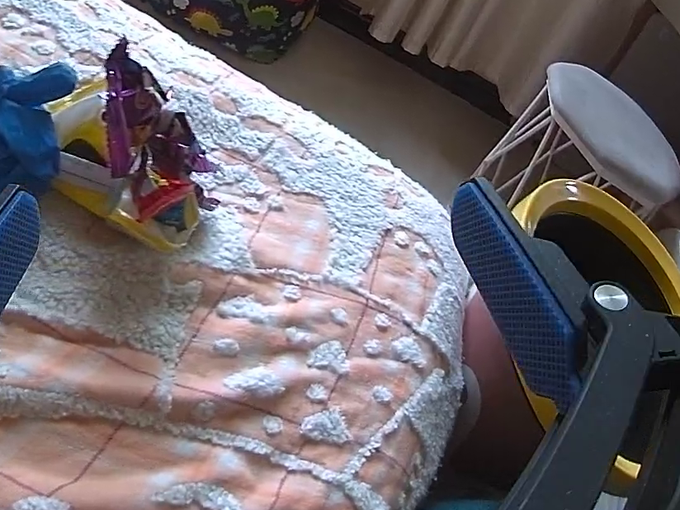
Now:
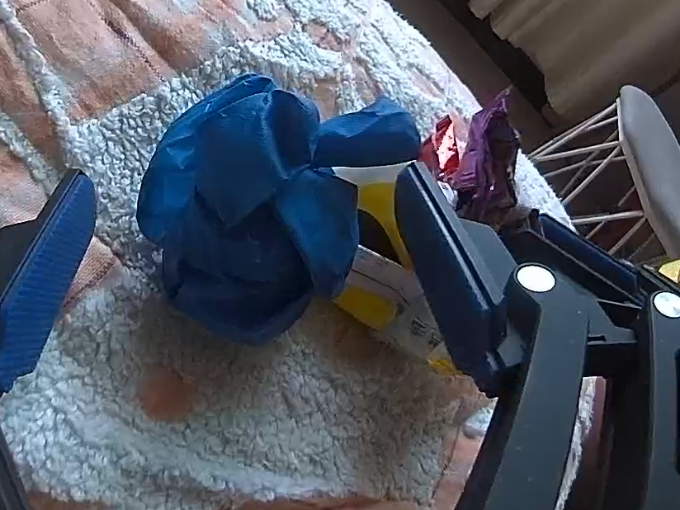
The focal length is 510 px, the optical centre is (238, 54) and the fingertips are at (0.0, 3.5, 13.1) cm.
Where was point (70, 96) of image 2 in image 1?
out of view
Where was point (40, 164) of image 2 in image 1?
out of view
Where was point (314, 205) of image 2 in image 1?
[15, 117]
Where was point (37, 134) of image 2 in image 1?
out of view
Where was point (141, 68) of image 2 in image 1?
out of view
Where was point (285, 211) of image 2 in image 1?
out of view
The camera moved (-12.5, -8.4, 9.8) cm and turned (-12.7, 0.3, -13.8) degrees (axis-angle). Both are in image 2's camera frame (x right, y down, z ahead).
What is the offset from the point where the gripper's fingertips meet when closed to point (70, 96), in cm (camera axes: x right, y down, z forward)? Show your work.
Match in image 1: out of view, so can't triangulate
Depth ≈ 14.5 cm
Right of the camera ≈ -5.0 cm
Down from the camera ≈ 1.2 cm
Offset = (right, down, depth) - fingertips = (-5.0, 1.2, 14.5) - (0.0, 3.5, 13.1) = (-5.0, -2.3, 1.4) cm
If I closed now, would that point be between the fingertips? no
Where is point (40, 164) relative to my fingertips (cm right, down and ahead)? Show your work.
Match in image 1: out of view, so can't triangulate
Depth ≈ 13.1 cm
Right of the camera ≈ -5.5 cm
Down from the camera ≈ 3.1 cm
Offset = (right, down, depth) - fingertips = (-5.5, 3.1, 13.1) - (0.0, 3.5, 13.1) = (-5.5, -0.4, 0.0) cm
If I closed now, would that point be between the fingertips? no
